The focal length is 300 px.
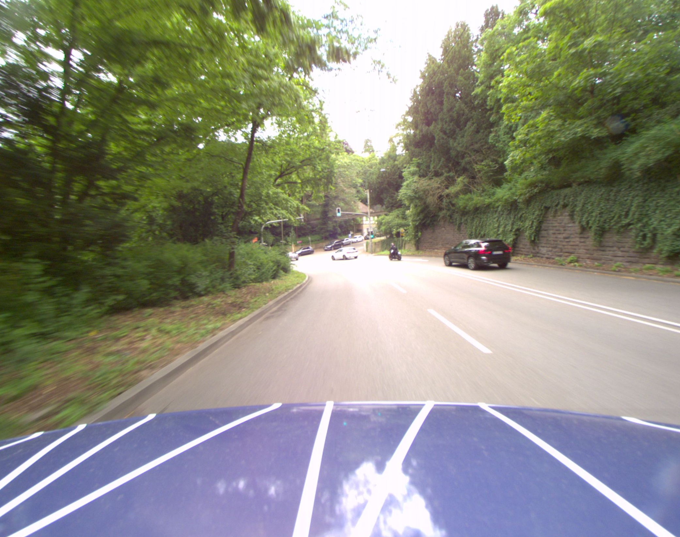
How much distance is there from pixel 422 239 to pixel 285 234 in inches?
1692

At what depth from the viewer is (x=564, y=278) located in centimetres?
1230

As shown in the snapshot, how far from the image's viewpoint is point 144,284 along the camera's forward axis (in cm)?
669

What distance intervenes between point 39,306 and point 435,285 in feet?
38.3

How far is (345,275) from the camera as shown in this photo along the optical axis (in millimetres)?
20250

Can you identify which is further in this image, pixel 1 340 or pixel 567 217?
pixel 567 217

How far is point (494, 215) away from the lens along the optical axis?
21208mm

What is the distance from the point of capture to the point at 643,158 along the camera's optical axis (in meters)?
10.0

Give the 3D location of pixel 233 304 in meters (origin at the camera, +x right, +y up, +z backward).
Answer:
(-3.06, -1.02, -8.41)

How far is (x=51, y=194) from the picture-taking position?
17.7 ft

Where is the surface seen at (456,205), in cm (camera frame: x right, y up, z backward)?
(983, 535, -2520)

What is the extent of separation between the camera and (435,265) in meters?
21.0

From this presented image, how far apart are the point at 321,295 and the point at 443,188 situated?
63.7 ft

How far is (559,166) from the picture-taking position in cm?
1857

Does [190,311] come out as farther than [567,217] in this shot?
No

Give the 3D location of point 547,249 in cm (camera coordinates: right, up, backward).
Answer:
(1133, 105, -1661)

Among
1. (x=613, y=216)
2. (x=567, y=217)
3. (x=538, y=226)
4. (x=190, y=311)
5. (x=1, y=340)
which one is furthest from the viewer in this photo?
(x=538, y=226)

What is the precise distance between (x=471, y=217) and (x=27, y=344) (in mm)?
25319

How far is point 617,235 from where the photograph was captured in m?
12.3

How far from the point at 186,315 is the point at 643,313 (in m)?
10.4

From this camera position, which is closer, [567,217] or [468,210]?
[567,217]

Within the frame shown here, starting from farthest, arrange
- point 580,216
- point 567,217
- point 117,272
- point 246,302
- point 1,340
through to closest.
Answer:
point 567,217, point 580,216, point 246,302, point 117,272, point 1,340

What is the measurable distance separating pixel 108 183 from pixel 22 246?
186 centimetres
